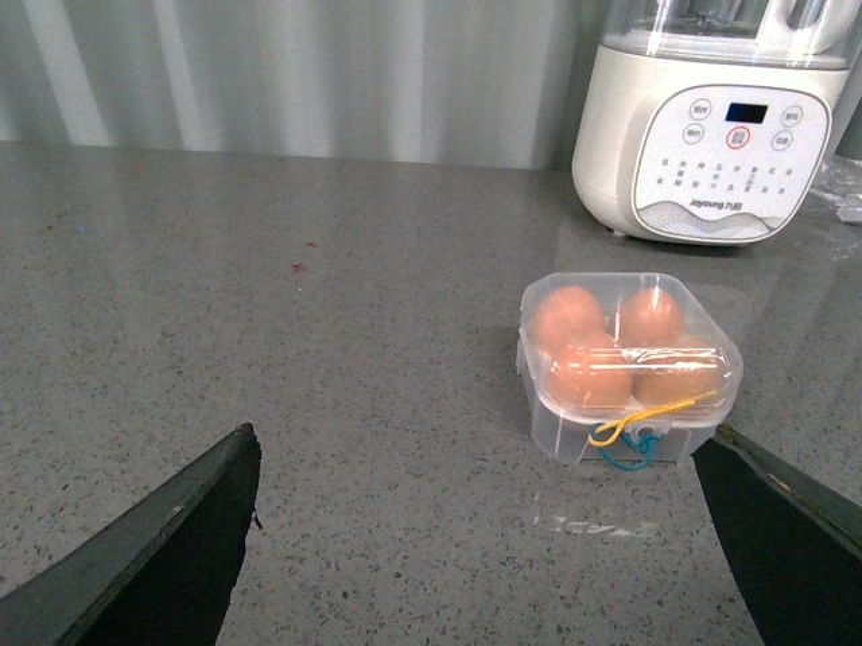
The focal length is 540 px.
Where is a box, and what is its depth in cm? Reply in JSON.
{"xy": [614, 346], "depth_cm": 25.2}
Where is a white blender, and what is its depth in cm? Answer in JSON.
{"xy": [714, 94], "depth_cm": 42.2}
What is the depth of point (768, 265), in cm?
50.1
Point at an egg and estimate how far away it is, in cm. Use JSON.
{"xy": [570, 315], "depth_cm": 29.2}
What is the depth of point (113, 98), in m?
0.700
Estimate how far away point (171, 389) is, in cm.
30.4
